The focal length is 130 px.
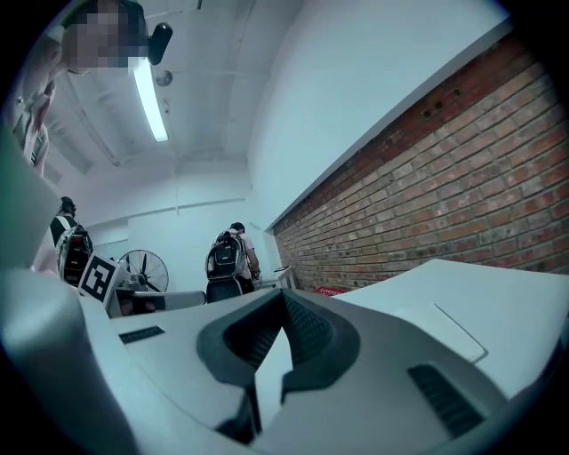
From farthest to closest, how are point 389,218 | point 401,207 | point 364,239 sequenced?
1. point 364,239
2. point 389,218
3. point 401,207

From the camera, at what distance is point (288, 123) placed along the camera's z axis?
3.622ft

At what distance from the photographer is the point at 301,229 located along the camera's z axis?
1.492m

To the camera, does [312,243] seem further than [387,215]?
Yes

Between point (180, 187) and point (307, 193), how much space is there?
2376mm

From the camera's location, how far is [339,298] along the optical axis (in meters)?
0.493

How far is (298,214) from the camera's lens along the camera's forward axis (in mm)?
1519

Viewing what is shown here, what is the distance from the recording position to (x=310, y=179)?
39.18 inches

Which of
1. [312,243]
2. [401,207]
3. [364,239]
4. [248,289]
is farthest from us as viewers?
[312,243]

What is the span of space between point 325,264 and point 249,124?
2.484 meters

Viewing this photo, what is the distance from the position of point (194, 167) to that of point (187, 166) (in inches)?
6.27

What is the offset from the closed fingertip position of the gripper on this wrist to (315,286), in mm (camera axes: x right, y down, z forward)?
(348, 651, 1290)

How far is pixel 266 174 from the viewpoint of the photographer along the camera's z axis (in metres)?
1.832

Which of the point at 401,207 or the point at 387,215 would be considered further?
the point at 387,215

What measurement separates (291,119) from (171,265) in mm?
2550

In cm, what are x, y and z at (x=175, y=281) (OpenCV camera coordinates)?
(-170.1, 89.6, 164.7)

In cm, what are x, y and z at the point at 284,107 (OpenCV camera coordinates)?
(-0.7, -118.2, 111.0)

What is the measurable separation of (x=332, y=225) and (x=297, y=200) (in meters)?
0.427

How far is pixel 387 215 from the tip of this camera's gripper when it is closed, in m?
0.789

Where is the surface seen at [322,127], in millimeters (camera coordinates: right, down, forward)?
(252, -648, 767)

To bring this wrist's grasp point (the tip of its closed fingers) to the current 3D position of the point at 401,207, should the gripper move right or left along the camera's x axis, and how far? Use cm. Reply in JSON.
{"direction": "right", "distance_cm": 60.7}

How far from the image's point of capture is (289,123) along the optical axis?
1094 mm

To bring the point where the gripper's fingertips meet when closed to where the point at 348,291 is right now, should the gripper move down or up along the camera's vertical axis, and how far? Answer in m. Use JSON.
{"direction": "down", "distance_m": 0.497}

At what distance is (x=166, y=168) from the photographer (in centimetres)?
208.1

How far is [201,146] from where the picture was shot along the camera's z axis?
212.9 centimetres

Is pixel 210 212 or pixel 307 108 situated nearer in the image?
pixel 307 108

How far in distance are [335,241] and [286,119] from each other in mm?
1231
